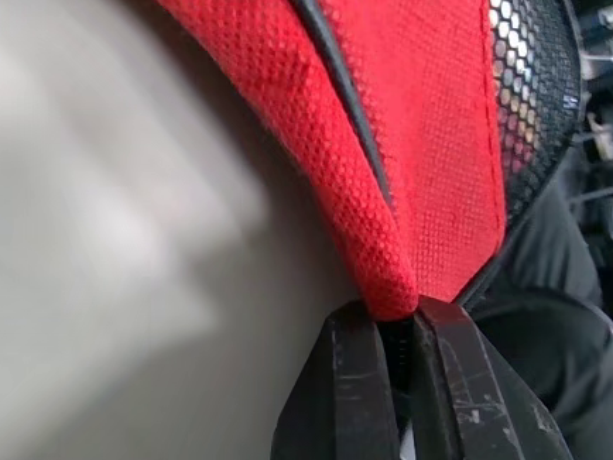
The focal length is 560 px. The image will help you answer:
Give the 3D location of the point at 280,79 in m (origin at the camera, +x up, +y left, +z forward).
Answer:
(0.019, 0.003, 0.073)

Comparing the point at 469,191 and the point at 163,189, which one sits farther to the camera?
the point at 469,191

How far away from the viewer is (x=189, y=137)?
3.38 inches

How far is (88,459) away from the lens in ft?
0.250

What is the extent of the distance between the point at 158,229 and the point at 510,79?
106 mm

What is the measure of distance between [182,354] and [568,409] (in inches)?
23.37

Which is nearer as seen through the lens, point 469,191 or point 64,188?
point 64,188

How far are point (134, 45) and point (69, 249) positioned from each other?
29 millimetres

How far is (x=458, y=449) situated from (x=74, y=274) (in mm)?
55

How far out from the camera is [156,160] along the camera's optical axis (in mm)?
85

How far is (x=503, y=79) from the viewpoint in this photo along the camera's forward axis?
14.5 cm

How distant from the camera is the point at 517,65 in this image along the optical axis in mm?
149

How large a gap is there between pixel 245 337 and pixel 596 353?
0.601m

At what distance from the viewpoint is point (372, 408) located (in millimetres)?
67

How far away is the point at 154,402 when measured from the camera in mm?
83

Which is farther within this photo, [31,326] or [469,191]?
[469,191]

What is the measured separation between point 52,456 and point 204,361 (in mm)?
25

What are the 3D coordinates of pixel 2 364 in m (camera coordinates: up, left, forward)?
(-0.017, 0.039, 0.071)

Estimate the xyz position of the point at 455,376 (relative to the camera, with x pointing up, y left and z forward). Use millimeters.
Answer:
(-19, -19, 71)

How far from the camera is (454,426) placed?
2.54 inches

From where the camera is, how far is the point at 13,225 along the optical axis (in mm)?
74
